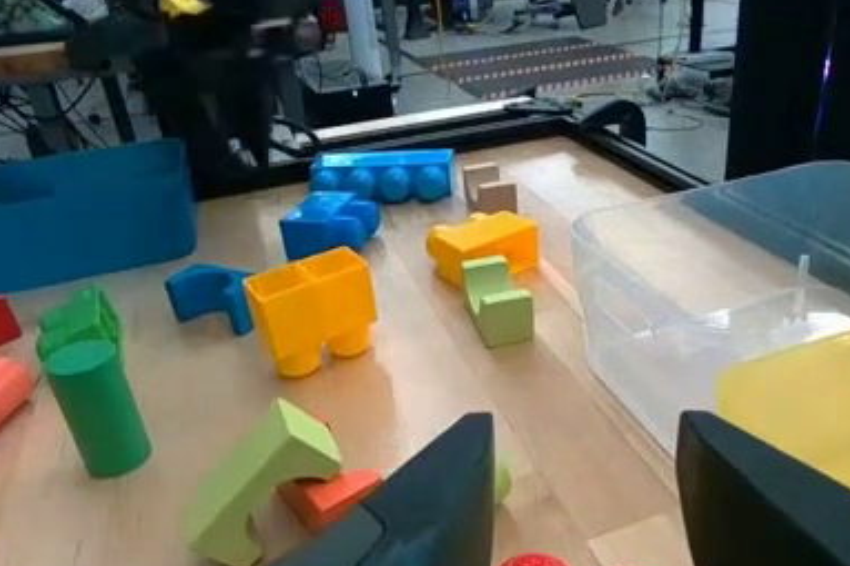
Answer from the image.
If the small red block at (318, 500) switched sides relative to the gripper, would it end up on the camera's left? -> no
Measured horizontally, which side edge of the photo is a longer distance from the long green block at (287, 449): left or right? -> right
